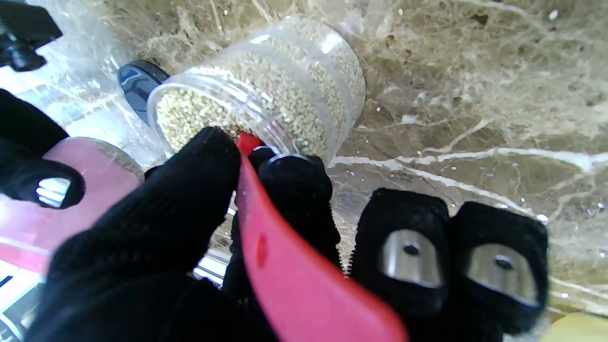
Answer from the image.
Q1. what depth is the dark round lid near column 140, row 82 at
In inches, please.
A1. 10 in

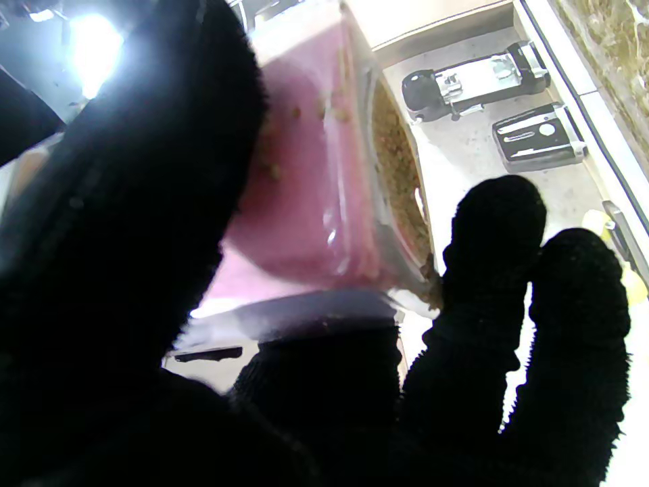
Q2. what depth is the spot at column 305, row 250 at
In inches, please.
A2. 3 in

